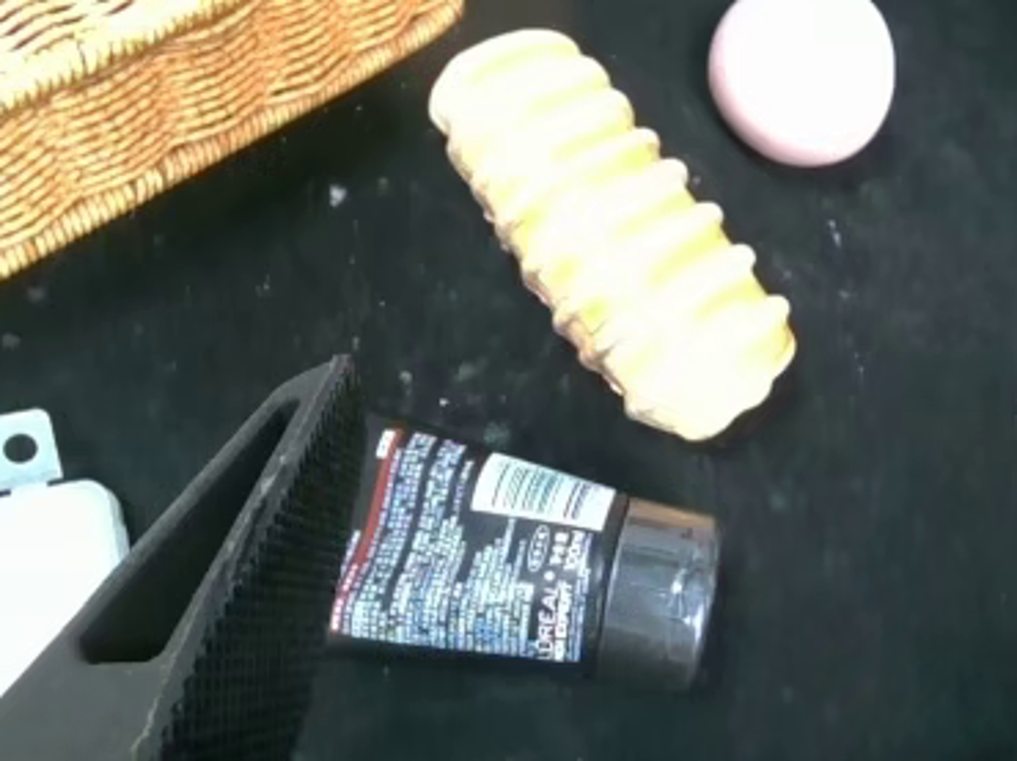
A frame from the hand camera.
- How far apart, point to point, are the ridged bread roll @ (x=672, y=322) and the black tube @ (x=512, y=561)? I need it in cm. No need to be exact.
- Just about 9 cm.
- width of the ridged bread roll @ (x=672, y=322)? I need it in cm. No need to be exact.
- 6 cm wide.
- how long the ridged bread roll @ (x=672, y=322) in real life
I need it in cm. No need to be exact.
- Looks like 14 cm.
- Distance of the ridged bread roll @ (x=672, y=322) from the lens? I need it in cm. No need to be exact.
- It's roughly 26 cm from the lens.
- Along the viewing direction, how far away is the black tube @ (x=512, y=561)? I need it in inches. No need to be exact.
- Roughly 9 in.
